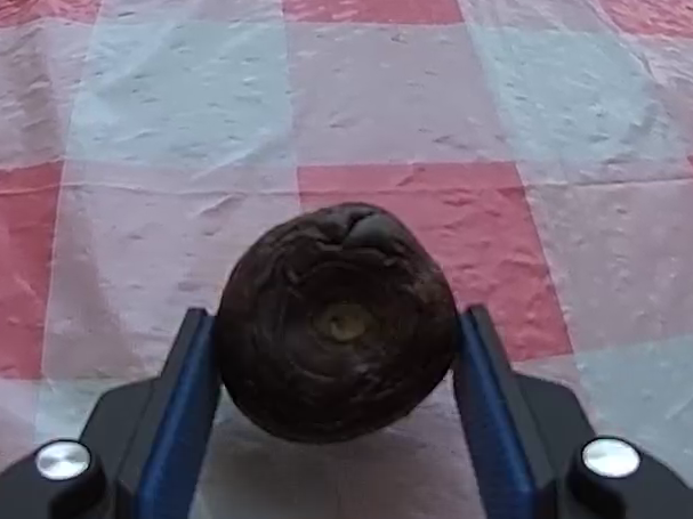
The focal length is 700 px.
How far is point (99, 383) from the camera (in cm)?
12.7
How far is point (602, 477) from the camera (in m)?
0.070
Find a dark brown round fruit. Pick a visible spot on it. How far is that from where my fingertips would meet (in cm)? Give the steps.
Where the fingertips would meet: pixel (337, 338), depth: about 13.1 cm
Dark brown round fruit: pixel (339, 317), depth: about 10.9 cm
Ahead = object depth - fingertip depth = 10.9 - 13.1 = -2.2 cm
Right of the fingertips: about 0.0 cm
Down from the fingertips: about -0.9 cm
Straight-line distance = sqrt(ahead^2 + right^2 + down^2) = sqrt((-2.2)^2 + 0.0^2 + (-0.9)^2) = 2.4 cm
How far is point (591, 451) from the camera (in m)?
0.074
